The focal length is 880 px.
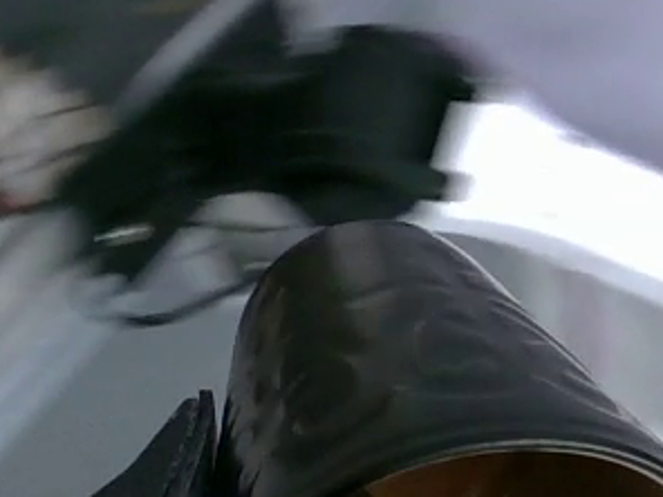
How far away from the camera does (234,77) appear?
1.487 ft

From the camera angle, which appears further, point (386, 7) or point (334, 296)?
point (386, 7)

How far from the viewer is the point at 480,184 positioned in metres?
0.39

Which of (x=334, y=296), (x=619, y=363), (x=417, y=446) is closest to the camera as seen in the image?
(x=417, y=446)

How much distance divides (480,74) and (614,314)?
24.27 inches

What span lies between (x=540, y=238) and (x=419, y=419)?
315 millimetres

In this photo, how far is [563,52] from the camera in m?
0.69

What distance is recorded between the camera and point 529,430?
0.10 m

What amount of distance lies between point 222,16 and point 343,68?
100mm

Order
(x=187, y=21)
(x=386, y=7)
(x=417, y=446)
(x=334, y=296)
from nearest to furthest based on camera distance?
(x=417, y=446)
(x=334, y=296)
(x=187, y=21)
(x=386, y=7)

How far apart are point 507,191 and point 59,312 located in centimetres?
21.4

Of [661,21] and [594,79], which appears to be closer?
[661,21]

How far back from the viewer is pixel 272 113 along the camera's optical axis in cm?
41.5

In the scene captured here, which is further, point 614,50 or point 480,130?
point 614,50

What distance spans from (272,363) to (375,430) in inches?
1.19

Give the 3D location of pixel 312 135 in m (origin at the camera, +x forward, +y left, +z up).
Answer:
(0.396, 0.009, 0.050)

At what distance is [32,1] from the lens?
0.37 metres

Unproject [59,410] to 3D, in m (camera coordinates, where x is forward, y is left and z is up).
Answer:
(0.415, 0.132, -0.079)

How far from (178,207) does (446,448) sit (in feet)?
1.22

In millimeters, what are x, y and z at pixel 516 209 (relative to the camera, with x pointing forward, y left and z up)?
(397, -82, 17)

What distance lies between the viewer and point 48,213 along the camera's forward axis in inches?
15.56

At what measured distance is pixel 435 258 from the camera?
14.8 centimetres

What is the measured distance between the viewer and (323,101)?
39.8 cm
